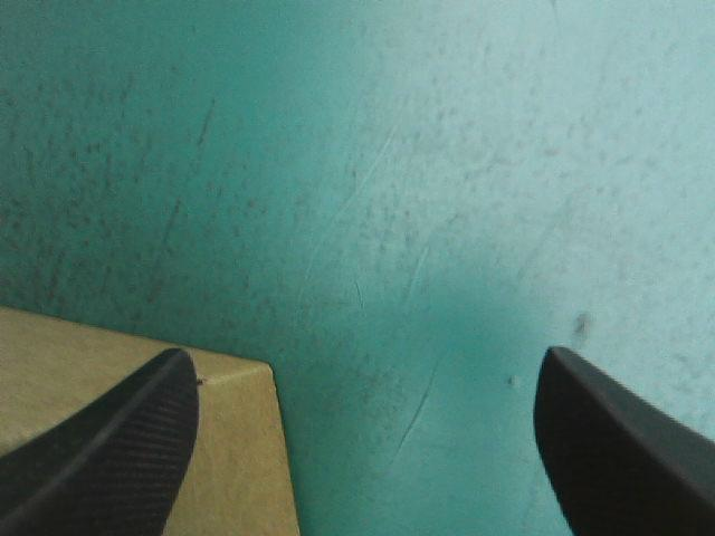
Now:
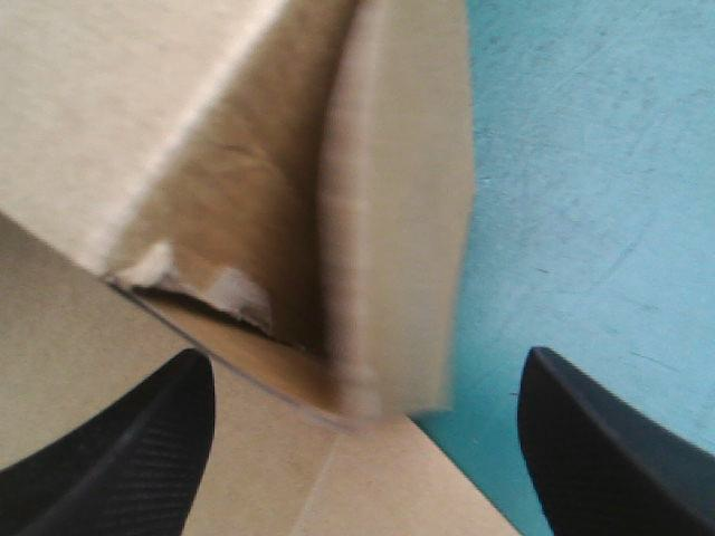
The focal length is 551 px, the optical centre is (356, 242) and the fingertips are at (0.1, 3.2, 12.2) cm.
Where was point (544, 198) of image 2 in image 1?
[338, 359]
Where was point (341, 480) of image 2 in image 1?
out of view
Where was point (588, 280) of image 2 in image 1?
[395, 435]
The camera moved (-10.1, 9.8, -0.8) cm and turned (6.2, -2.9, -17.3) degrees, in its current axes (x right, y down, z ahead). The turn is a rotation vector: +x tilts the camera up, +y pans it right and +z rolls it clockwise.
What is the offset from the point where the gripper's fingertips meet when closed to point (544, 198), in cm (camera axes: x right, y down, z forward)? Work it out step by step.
Same point in image 1: (338, 359)
Lens distortion: small
With the camera's turn undone = (338, 359) rotated by (-6.2, 2.9, 17.3) degrees = (321, 415)
Shift in x = 321 - 544 = -223 px
Pixels from centre = 321 - 356 = -35 px
Depth = (focal length * move right - pixels from centre * move ahead) / shift = (551 * (-10.1) - (-35) * (-0.8)) / (-223) = (-5565.1 - 28) / (-223) = -5593.1 / (-223) = 25.1 cm
Right of the camera = (x - centre x) * depth / focal length = (544 - 356) * 25.1 / 551 = 8.6 cm
Down from the camera = (y - centre y) * depth / focal length = (198 - 242) * 25.1 / 551 = -2.0 cm
From the fingertips = (right, down, depth) - fingertips = (8.6, -2.0, 25.1) - (0.1, 3.2, 12.2) = (8.5, -5.2, 12.9) cm
Would closing now pinch that exact spot? no
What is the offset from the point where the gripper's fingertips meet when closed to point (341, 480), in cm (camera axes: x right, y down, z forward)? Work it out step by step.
Same point in image 1: out of view, so can't triangulate
Depth ≈ 24.2 cm
Right of the camera = (x - centre x) * depth / focal length = (341 - 356) * 24.2 / 551 = -0.7 cm
Down from the camera = (y - centre y) * depth / focal length = (480 - 242) * 24.2 / 551 = 10.5 cm
From the fingertips = (right, down, depth) - fingertips = (-0.7, 10.5, 24.2) - (0.1, 3.2, 12.2) = (-0.8, 7.3, 12.0) cm
Would closing now pinch that exact spot? no
